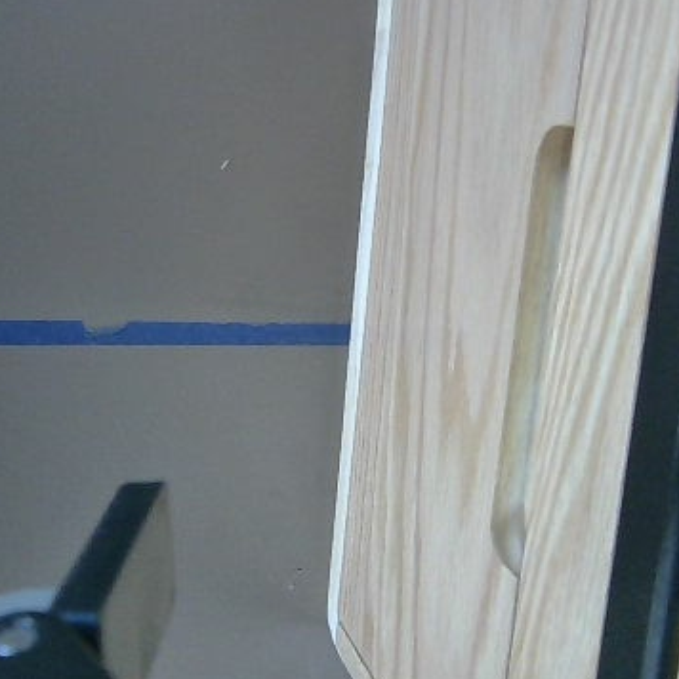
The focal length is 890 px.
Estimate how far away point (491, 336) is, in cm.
26.6
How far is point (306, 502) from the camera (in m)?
0.399
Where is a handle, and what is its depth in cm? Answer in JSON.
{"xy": [536, 292], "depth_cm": 24.2}
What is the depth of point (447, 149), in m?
0.300
